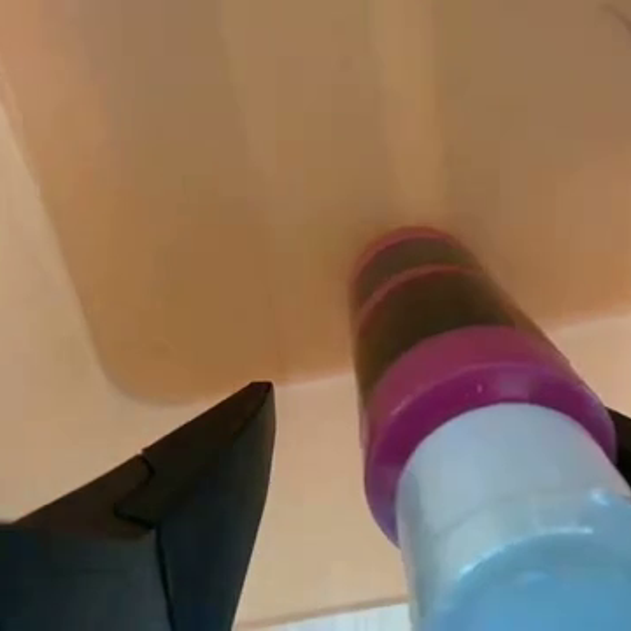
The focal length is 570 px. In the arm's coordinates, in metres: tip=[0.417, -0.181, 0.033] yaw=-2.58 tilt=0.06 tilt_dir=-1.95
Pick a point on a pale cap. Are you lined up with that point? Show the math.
Pale cap: at (474, 432)
Spot straight below the gripper: (388, 329)
Offset right in the picture: about 0.001 m
Offset up in the picture: about 0.017 m (measured parallel to the ground, though from here the point appears below the landing spot)
Picture right, in the arm's axes = (cos(yaw), sin(yaw)) = (cos(-2.58), sin(-2.58)) = (-0.846, -0.533)
Picture up, in the arm's axes = (-sin(yaw), cos(yaw)) = (0.533, -0.846)
Move = offset right * picture right + offset up * picture up = 0.001 * (-0.846, -0.533) + 0.017 * (0.533, -0.846) = (0.008, -0.015) m
Goal = tip + move = (0.417, -0.181) + (0.008, -0.015) = (0.425, -0.196) m
Distance to move = sqrt(0.008^2 + (-0.015)^2) = 0.017 m
Lined up (within 0.02 m)? 0.017 < 0.02, so yes
